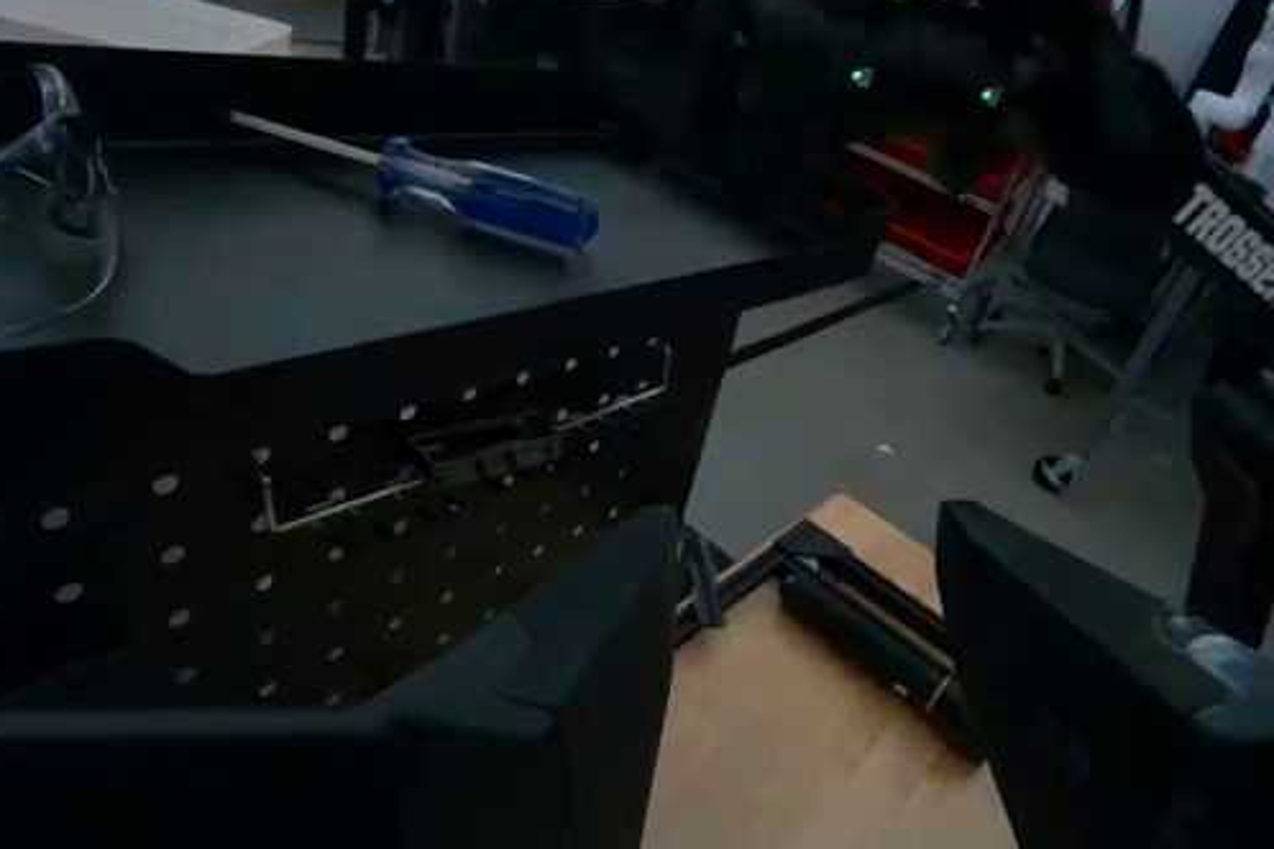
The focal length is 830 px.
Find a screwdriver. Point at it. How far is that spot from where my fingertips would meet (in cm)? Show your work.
Where the fingertips would meet: pixel (803, 541), depth ≈ 11.0 cm
Screwdriver: pixel (525, 210), depth ≈ 34.7 cm
Ahead = object depth - fingertip depth = 34.7 - 11.0 = 23.7 cm
Right of the fingertips ≈ -9.4 cm
Down from the fingertips ≈ -9.7 cm
Straight-line distance = √(ahead² + right² + down²) = √(23.7² + (-9.4)² + (-9.7)²) = 27.3 cm
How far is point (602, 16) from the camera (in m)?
0.274
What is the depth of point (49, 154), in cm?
22.7
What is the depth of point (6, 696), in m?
0.272
